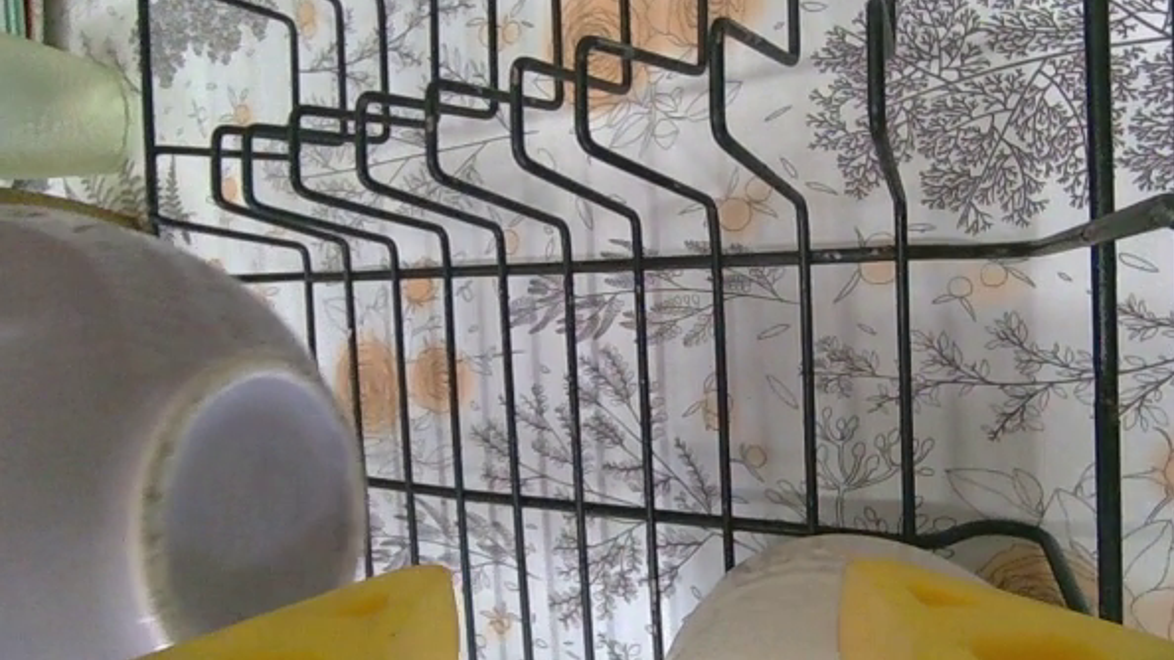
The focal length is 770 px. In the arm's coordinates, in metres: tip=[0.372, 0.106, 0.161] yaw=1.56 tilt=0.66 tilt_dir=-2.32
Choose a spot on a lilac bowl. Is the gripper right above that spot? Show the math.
Lilac bowl: pixel (159, 463)
Going straight down, the gripper lands at: (897, 415)
Offset right in the picture ≈ -0.060 m
Offset up in the picture ≈ 0.015 m, ignoring height (the point only appears below the landing spot because of the viewpoint)
Picture right, in the arm's axes = (cos(yaw), sin(yaw)) = (cos(1.56), sin(1.56)) = (0.011, 1.000)
Picture up, in the arm's axes = (-sin(yaw), cos(yaw)) = (-1.000, 0.011)
Move = offset right · picture right + offset up · picture up = -0.060 · (0.011, 1.000) + 0.015 · (-1.000, 0.011) = (-0.016, -0.060) m
New position = tip + move = (0.372, 0.106) + (-0.016, -0.060) = (0.356, 0.046) m
Distance to move = √((-0.016)² + (-0.060)²) = 0.062 m
Lined up (within 0.02 m)? 0.062 ≥ 0.02, so no
